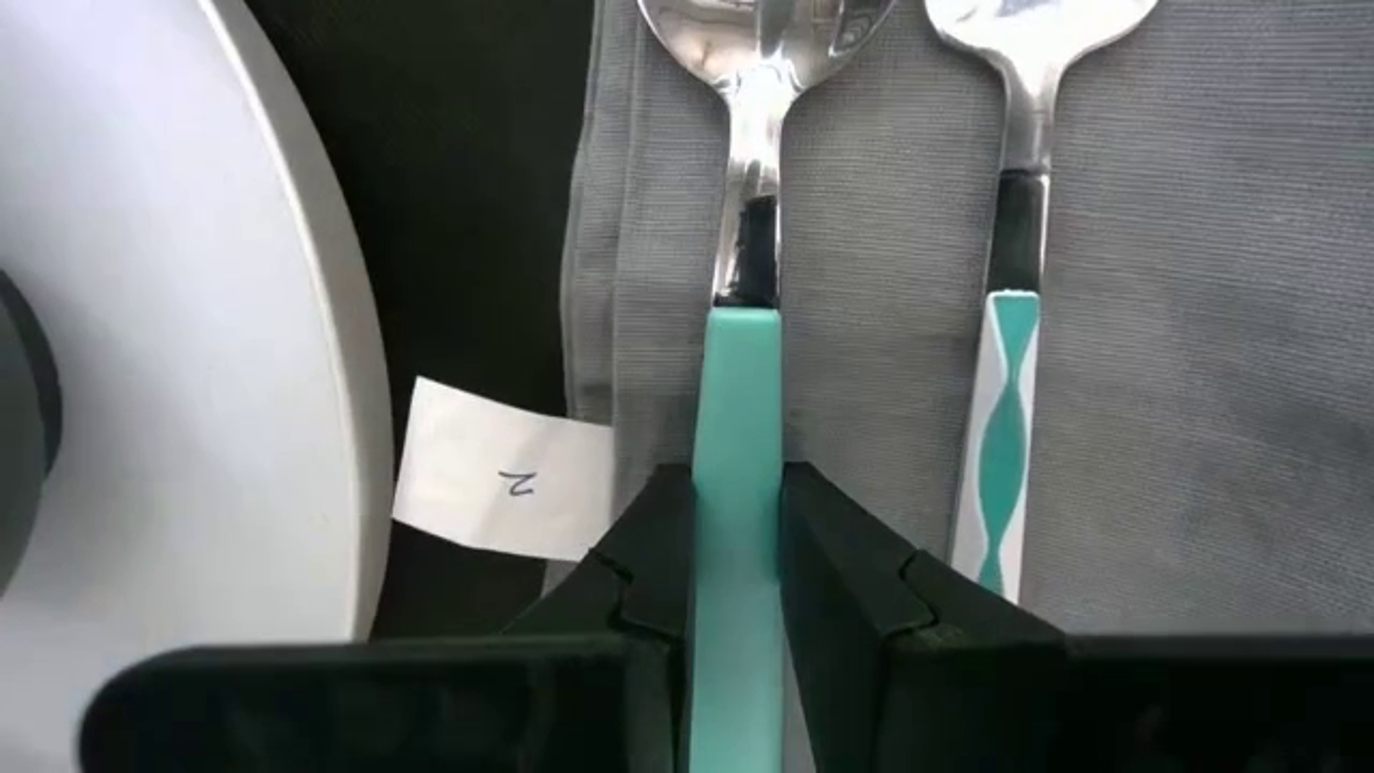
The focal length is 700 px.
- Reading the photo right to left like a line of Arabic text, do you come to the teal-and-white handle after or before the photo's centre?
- Before.
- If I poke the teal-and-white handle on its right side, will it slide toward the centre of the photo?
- Yes.
